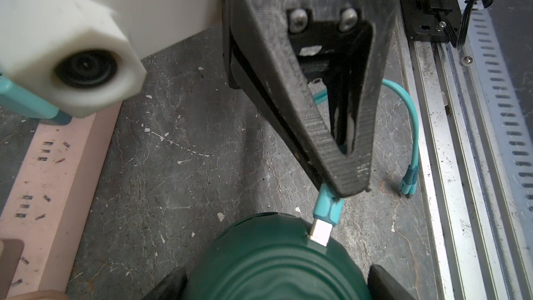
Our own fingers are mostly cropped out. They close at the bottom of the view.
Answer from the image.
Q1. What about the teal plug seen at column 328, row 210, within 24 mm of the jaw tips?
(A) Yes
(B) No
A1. (B) No

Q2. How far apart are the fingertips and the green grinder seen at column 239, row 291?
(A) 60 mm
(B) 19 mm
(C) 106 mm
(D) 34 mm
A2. (D) 34 mm

